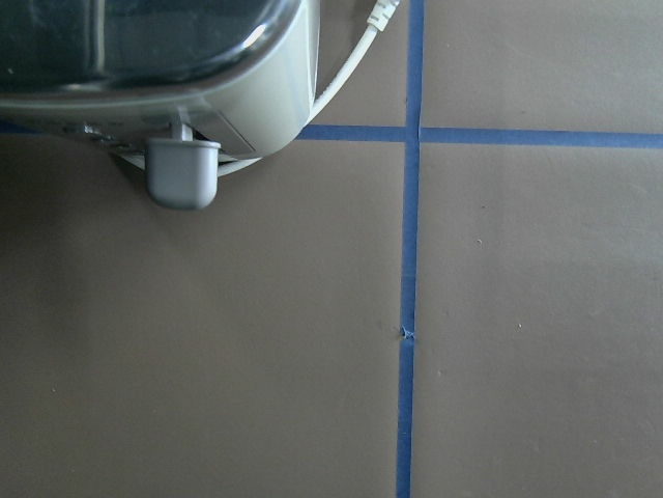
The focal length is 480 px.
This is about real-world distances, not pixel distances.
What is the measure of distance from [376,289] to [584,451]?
0.610 feet

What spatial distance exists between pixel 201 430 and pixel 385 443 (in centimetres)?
12.6

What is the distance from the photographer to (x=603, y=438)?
0.34m

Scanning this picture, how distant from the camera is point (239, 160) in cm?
31.0

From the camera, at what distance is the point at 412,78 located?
31.7cm

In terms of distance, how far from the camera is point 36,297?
0.32 metres

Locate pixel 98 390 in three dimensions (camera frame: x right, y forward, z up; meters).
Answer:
(-0.157, 0.323, -0.093)

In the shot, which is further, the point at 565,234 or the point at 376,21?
the point at 565,234

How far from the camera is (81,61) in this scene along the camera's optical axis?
136 millimetres

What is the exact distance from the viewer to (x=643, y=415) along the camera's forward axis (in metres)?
0.34

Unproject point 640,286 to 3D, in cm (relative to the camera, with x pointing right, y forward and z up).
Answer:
(21.2, 33.0, -2.4)

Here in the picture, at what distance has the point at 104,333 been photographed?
32.1 centimetres

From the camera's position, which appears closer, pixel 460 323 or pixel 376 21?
pixel 376 21

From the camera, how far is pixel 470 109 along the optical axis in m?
0.32

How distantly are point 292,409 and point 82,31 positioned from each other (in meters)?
0.26

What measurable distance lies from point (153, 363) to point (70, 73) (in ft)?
0.75

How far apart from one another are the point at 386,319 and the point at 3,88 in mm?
248

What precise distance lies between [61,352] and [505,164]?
1.054 ft

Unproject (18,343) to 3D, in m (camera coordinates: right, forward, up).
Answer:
(-0.209, 0.320, -0.061)

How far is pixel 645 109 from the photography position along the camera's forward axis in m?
0.32
